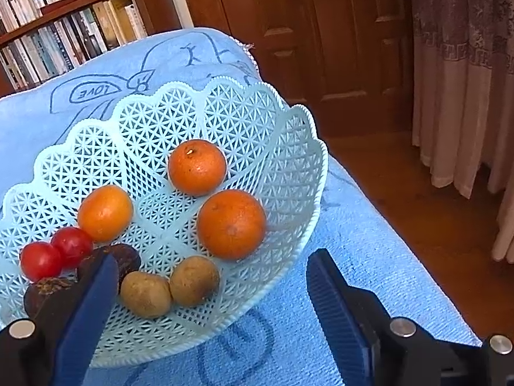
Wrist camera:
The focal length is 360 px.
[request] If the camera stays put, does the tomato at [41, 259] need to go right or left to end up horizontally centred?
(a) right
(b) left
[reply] a
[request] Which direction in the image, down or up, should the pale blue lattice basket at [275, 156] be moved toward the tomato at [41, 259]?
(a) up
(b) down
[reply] b
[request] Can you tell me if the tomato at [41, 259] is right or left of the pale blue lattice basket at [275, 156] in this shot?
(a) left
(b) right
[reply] a
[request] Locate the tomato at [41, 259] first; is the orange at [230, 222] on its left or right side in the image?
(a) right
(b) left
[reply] a
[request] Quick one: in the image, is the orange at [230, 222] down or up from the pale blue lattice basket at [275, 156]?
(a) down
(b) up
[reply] a
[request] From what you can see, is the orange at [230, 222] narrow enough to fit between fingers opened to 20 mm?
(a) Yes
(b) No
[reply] b
